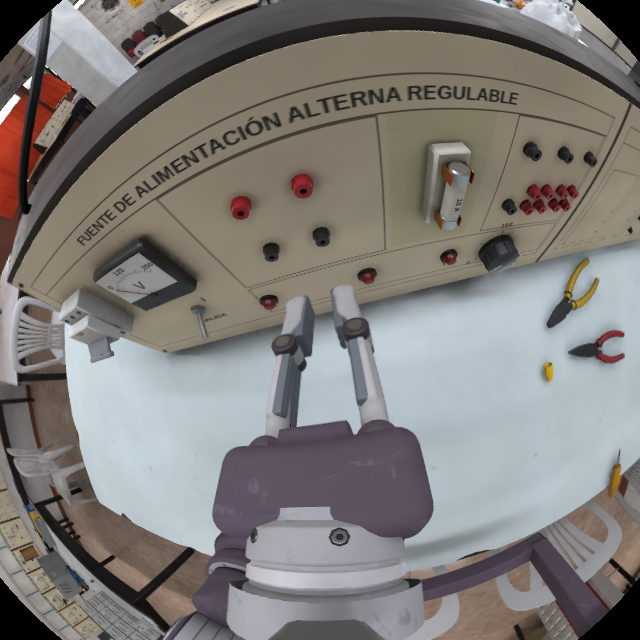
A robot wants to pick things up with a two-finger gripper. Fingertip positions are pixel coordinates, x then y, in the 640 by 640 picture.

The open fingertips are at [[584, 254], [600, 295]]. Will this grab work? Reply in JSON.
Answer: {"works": false, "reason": "off_balance"}

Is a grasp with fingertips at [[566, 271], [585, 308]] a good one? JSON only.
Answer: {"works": true}

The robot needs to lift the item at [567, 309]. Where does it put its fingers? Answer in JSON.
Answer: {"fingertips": [[563, 275], [581, 313]]}

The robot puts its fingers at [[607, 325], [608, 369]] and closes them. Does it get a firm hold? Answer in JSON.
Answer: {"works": true}

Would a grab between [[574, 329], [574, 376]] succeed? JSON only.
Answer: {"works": false, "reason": "off_balance"}

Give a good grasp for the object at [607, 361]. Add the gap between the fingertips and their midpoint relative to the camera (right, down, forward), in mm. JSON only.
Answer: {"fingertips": [[601, 329], [601, 367]], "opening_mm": 66, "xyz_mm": [488, 49, 223]}

